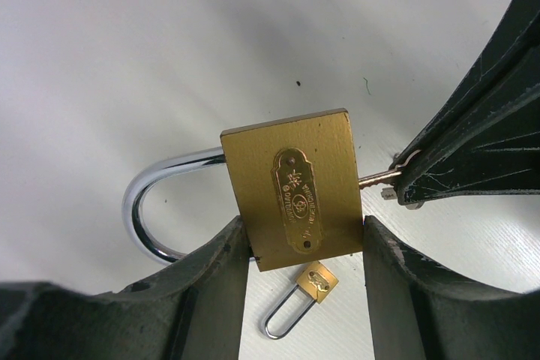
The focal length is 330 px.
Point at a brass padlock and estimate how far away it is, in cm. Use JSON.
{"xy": [289, 155], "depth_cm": 12.6}
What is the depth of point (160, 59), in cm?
25.7
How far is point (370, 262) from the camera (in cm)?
13.0
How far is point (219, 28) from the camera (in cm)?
27.0
